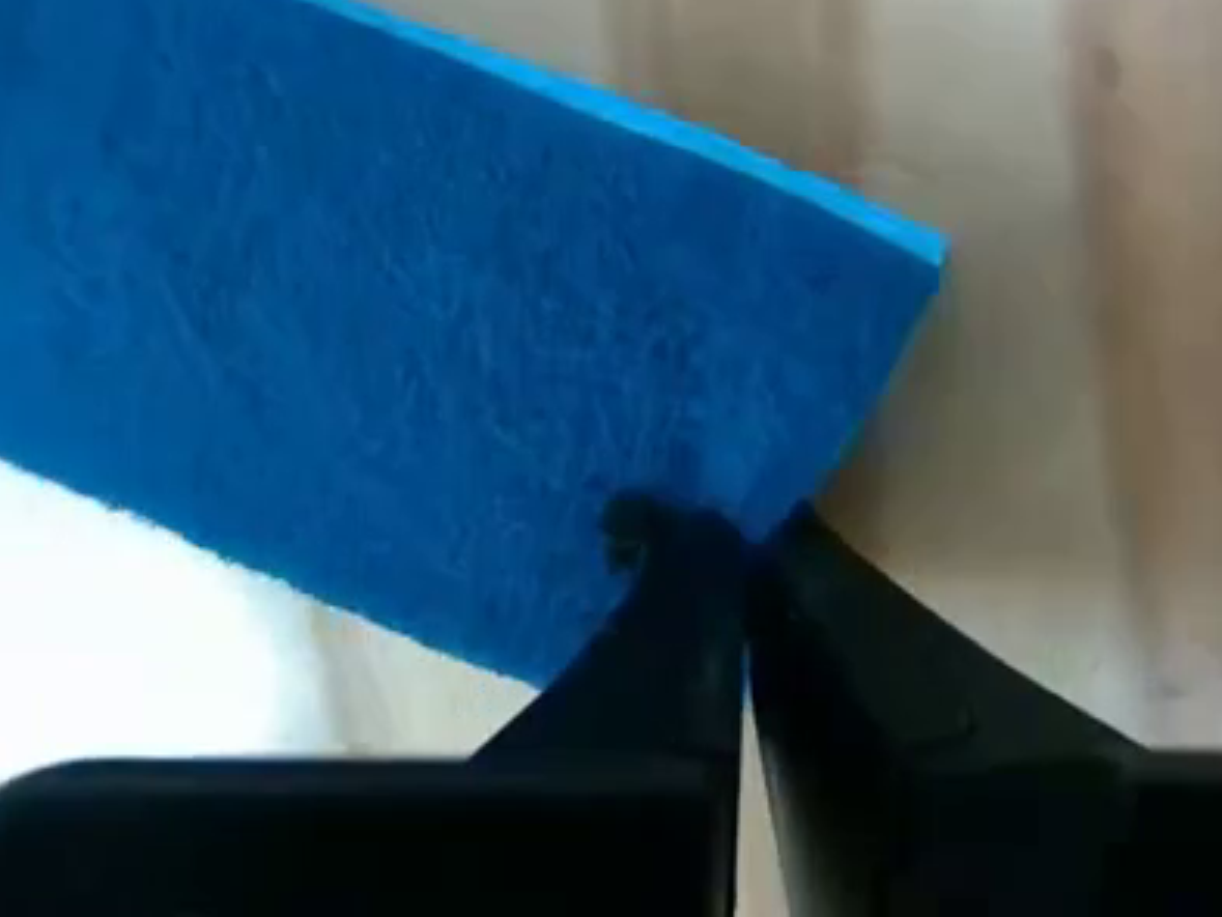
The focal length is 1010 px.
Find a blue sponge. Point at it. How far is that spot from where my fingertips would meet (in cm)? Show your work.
Where the fingertips would meet: at (742, 545), depth ≈ 11.0 cm
Blue sponge: at (362, 296), depth ≈ 10.0 cm
Forward = object depth - fingertip depth = 10.0 - 11.0 = -1.0 cm
Right of the fingertips ≈ -3.8 cm
Down from the fingertips ≈ -2.6 cm
Distance = √(forward² + right² + down²) = √((-1.0)² + (-3.8)² + (-2.6)²) = 4.7 cm
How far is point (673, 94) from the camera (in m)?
0.099
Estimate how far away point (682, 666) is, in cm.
6.9
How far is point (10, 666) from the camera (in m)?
0.149
